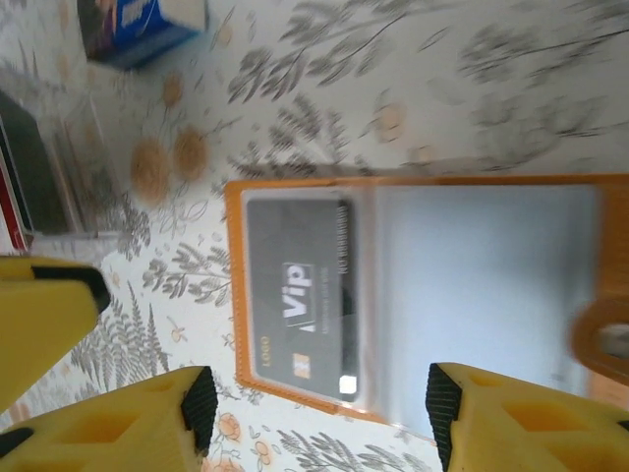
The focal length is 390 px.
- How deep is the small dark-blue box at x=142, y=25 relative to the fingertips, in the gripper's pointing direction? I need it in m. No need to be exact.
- 0.14 m
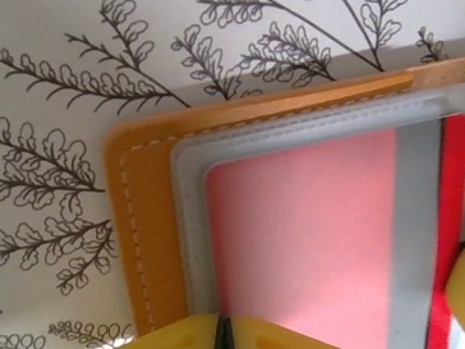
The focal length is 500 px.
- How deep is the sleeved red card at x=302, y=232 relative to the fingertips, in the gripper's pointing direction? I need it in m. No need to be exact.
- 0.01 m
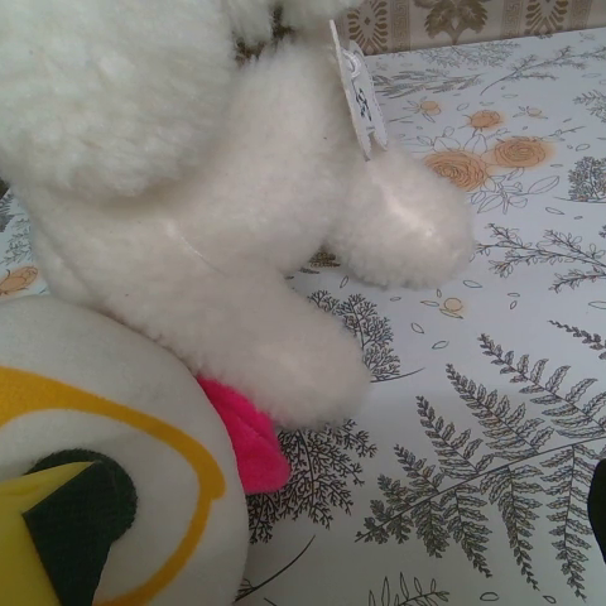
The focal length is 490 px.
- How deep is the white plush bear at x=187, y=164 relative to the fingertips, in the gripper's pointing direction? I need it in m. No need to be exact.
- 0.04 m
